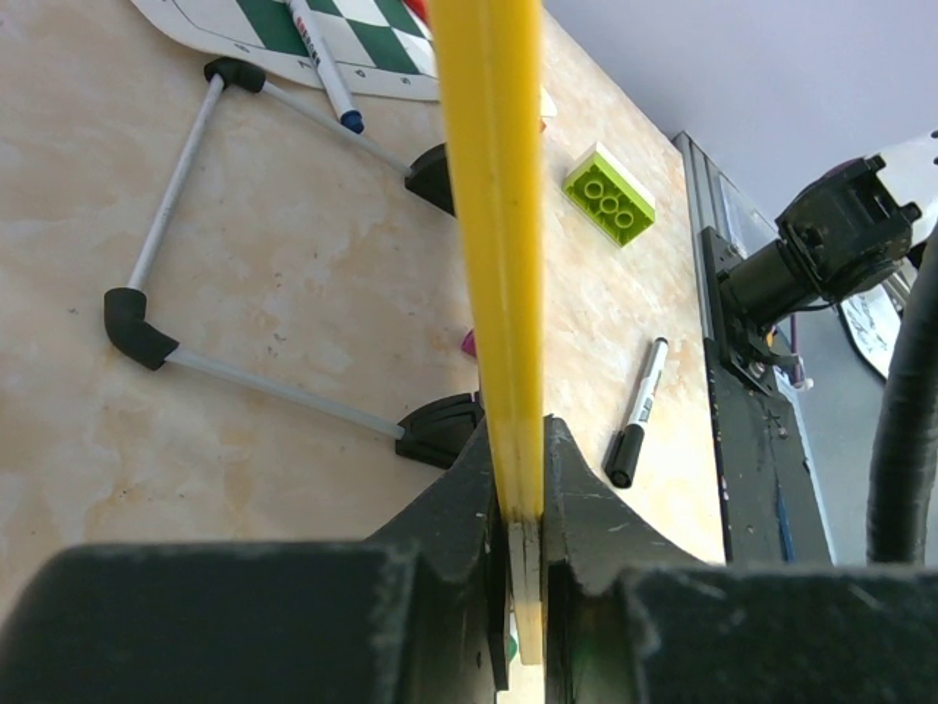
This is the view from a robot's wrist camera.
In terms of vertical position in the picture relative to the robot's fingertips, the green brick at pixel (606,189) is further up.
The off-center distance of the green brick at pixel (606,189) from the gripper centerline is 0.058 metres to the right.
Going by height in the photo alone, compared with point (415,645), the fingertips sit higher.
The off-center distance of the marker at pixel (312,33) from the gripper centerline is 0.106 metres to the left.
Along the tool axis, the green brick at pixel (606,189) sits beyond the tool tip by 0.300 metres.
